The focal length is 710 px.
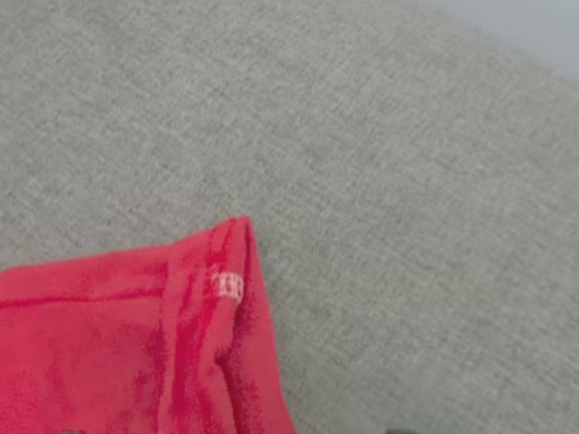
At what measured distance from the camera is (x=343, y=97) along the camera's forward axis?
0.797ft

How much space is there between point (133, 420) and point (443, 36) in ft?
0.58

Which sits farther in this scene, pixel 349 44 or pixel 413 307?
pixel 349 44

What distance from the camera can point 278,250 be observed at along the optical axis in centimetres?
20.7

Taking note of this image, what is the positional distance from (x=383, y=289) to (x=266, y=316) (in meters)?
0.04

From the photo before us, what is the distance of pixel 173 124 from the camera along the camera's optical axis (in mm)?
225

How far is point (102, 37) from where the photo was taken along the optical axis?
241 millimetres

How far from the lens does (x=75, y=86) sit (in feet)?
0.75

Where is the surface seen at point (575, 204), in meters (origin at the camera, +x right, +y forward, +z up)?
(0.090, 0.236, 0.003)

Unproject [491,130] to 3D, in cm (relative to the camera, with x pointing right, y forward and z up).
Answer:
(6.5, 24.6, 2.7)

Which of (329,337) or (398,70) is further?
(398,70)

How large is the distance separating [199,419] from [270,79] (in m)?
0.12

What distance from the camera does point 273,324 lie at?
194 mm

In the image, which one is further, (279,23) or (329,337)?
(279,23)

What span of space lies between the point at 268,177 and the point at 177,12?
7.4cm

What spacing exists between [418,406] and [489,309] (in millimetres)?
39

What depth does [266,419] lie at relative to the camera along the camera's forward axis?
0.566ft

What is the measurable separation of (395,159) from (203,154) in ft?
0.20

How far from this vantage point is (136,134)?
0.22 metres

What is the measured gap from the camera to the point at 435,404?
0.19 m

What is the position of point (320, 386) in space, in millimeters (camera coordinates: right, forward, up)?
(9, 187, -46)
